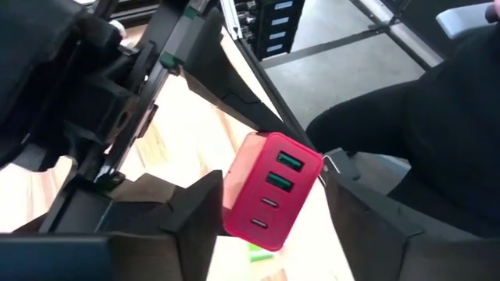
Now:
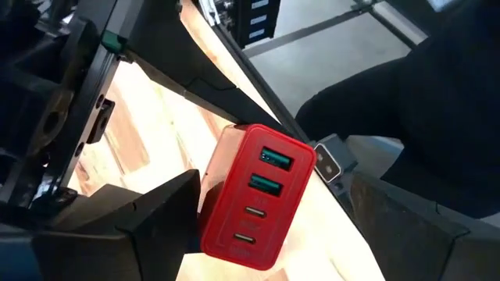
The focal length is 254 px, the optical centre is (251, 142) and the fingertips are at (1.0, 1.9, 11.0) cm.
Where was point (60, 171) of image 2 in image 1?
[118, 158]
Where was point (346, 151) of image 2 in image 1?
[350, 164]
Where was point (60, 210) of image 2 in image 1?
[115, 187]
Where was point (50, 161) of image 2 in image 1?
[111, 149]
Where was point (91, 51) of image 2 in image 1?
[151, 66]
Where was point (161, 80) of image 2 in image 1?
[202, 92]
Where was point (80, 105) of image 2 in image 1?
[139, 108]
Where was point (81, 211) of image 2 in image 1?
[129, 192]
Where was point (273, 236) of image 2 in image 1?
[282, 223]
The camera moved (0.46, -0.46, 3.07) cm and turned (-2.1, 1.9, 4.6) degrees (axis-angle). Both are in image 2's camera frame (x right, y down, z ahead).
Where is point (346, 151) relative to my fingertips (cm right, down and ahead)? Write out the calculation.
In image 1: (350, 164)
Lens distortion: small
Without the rotation = (350, 164) rotated by (2.1, -1.9, -4.6) degrees = (341, 147)
Shift in x = 341 - 346 = -5 px, too small to triangulate
Depth by eye ≈ 29.3 cm
Right of the camera = (x - centre x) · depth / focal length = (346 - 251) · 29.3 / 254 = 11.0 cm
Down from the camera = (y - centre y) · depth / focal length = (151 - 142) · 29.3 / 254 = 1.0 cm
Offset = (right, down, depth) - fingertips = (11.0, 1.0, 29.3) - (1.0, 1.9, 11.0) = (10.0, -0.9, 18.3) cm
Between the fingers? no
